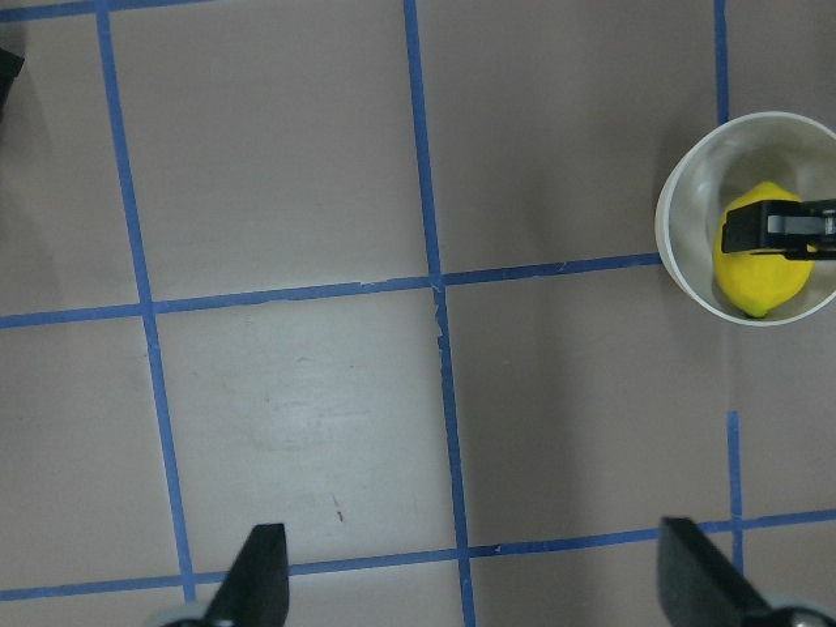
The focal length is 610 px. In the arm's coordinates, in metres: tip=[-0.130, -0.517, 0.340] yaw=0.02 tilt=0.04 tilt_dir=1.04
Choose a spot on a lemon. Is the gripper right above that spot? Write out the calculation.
Lemon: pixel (759, 281)
Where the gripper would land: (430, 353)
Offset right in the picture ≈ 0.238 m
Offset up in the picture ≈ 0.056 m
Picture right, in the arm's axes = (cos(yaw), sin(yaw)) = (cos(0.02), sin(0.02)) = (1.000, 0.020)
Picture up, in the arm's axes = (-sin(yaw), cos(yaw)) = (-0.020, 1.000)
Move = offset right · picture right + offset up · picture up = 0.238 · (1.000, 0.020) + 0.056 · (-0.020, 1.000) = (0.237, 0.061) m
New position = tip + move = (-0.130, -0.517) + (0.237, 0.061) = (0.107, -0.456) m
Length of the move = √(0.237² + 0.061²) = 0.245 m
Lined up (within 0.02 m)? 0.245 ≥ 0.02, so no
